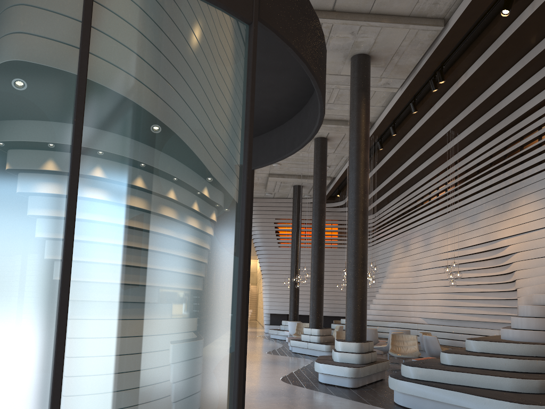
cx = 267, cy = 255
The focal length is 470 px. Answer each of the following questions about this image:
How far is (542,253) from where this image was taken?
8.53 meters

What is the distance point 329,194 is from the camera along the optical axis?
19461mm

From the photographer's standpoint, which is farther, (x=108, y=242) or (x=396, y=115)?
(x=396, y=115)

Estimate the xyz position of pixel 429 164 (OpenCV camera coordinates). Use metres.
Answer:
(4.61, -2.56, 13.30)

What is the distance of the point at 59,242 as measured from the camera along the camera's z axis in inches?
54.6

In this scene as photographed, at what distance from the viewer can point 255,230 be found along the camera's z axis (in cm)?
2168

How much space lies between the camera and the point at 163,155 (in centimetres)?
156

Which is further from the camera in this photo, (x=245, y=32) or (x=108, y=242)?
(x=245, y=32)

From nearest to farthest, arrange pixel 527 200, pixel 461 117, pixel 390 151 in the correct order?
pixel 527 200, pixel 461 117, pixel 390 151

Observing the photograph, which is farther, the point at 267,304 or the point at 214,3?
the point at 267,304

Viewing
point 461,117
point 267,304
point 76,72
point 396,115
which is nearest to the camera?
point 76,72

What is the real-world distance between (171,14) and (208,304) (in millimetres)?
1010

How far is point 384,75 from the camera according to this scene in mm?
9519

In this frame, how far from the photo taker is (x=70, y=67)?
1437 millimetres

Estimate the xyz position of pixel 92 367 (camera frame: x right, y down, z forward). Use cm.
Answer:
(-52, 33, 140)

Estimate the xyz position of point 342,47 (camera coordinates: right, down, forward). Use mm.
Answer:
(1373, -3787, 8543)

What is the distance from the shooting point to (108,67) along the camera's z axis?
1489mm

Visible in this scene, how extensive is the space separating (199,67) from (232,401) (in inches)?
47.3

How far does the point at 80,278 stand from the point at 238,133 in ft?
2.59

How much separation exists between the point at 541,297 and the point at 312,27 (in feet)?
21.2

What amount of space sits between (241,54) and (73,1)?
616 mm

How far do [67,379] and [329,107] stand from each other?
11.1 metres

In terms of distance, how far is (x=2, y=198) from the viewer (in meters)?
1.34
